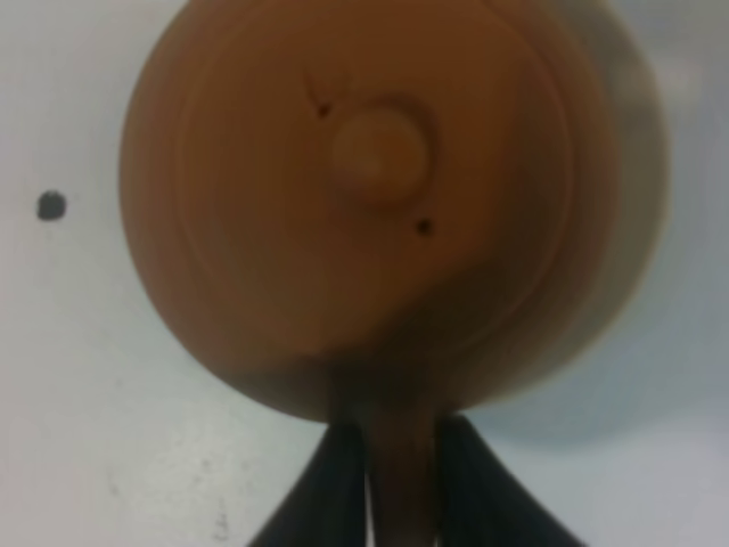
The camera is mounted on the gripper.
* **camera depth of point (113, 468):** 17.3 centimeters
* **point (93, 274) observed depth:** 16.9 centimeters
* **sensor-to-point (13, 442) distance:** 17.3 centimeters
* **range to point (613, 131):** 16.1 centimeters
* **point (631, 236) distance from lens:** 16.5 centimeters
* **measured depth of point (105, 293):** 16.9 centimeters
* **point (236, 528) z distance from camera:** 17.4 centimeters
